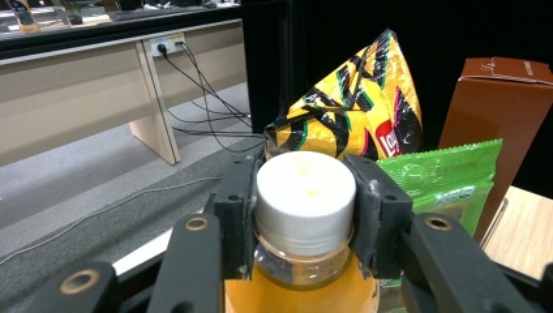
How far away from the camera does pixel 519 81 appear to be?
0.555 feet

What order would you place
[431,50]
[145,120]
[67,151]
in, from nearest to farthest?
[431,50] → [145,120] → [67,151]

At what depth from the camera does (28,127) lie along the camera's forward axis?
1.057m

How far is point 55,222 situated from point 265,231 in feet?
5.141

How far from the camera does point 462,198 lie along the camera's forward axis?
178 millimetres

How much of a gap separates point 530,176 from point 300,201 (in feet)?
3.713

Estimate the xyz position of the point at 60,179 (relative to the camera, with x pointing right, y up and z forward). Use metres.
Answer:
(-1.164, -0.123, 1.516)

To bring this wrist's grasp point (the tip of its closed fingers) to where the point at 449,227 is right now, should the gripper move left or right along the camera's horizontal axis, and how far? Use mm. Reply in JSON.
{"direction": "right", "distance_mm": 29}

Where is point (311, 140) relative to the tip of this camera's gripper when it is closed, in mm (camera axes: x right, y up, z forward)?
(10, 17, 46)

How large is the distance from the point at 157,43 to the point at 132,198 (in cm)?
74.0

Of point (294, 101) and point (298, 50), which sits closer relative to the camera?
point (298, 50)

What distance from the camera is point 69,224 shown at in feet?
4.076

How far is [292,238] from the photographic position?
7.2 cm

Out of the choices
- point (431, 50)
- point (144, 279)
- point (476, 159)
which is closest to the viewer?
point (144, 279)

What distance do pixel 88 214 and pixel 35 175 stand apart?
1.805 feet

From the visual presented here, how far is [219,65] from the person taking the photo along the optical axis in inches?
60.61

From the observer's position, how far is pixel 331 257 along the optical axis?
0.077m

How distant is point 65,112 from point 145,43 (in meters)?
0.430

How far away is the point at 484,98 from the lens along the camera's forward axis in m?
0.179

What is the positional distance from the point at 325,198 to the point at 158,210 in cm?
137.8

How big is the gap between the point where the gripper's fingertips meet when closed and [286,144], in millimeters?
47

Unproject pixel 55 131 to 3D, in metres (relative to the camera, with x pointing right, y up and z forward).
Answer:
(-0.885, 0.102, 1.125)

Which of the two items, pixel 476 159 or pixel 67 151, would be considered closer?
pixel 476 159

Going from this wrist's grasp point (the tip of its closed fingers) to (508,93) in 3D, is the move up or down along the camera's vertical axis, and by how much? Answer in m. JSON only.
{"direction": "up", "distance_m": 0.046}

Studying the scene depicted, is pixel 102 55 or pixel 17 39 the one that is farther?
pixel 102 55

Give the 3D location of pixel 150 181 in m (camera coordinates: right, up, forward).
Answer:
(-0.659, -0.133, 1.481)

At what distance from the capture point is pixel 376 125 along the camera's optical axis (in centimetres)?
18.3
